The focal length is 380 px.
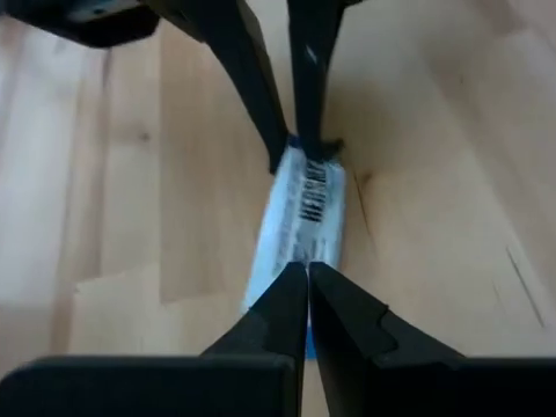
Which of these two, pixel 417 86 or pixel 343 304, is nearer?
pixel 343 304

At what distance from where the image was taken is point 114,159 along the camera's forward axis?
19.7 cm

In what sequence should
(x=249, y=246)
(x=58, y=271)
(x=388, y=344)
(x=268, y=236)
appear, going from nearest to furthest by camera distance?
1. (x=388, y=344)
2. (x=268, y=236)
3. (x=249, y=246)
4. (x=58, y=271)

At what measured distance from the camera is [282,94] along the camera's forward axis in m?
0.184

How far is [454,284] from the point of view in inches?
4.80

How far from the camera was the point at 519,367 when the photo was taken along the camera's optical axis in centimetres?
3.5

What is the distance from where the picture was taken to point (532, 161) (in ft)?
0.436

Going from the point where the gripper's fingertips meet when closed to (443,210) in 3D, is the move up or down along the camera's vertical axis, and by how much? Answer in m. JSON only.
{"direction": "up", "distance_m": 0.019}

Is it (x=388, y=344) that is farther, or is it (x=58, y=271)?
(x=58, y=271)

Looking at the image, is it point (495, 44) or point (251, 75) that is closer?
point (251, 75)

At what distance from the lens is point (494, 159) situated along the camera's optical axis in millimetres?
137

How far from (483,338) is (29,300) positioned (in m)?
0.186

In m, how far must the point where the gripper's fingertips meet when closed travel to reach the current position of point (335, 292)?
0.025

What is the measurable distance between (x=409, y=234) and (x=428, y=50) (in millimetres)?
90

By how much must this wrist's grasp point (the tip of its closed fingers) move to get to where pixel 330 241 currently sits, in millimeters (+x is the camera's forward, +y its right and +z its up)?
(19, 9, 9)

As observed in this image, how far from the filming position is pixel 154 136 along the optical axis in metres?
0.196

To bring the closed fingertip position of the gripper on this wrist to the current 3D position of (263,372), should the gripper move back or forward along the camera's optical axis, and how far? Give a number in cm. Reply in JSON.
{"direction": "back", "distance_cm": 7.5}

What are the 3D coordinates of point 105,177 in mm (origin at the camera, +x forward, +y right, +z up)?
(192, -89, 16)

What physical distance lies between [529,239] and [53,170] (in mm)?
226

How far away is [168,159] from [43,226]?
0.074 meters

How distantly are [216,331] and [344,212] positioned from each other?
0.065 meters

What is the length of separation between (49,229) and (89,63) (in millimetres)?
124

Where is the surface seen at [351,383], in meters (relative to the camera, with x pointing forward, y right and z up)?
(0.067, 0.013, -0.031)

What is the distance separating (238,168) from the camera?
170 mm

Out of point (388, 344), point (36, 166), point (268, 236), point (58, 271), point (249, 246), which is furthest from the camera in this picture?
point (36, 166)

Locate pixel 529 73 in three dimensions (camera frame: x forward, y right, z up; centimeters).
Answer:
(14.9, 10.0, 5.4)

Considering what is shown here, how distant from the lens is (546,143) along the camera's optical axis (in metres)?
0.135
